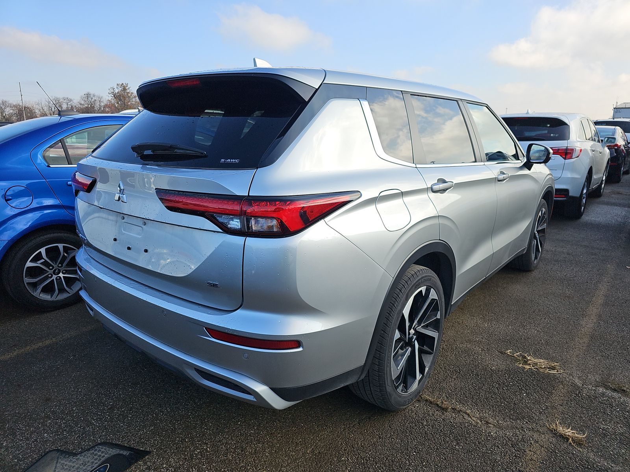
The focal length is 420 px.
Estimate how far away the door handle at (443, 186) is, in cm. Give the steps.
Opposite edges: (430, 187), (453, 185)
Actual span ≈ 11.2 cm
Span in the image = sqrt((453 - 430)^2 + (187 - 185)^2) = 23 px
Distance from the camera = focal length * actual span / span in the image = 420 * 11.2 / 23 = 204.5 cm
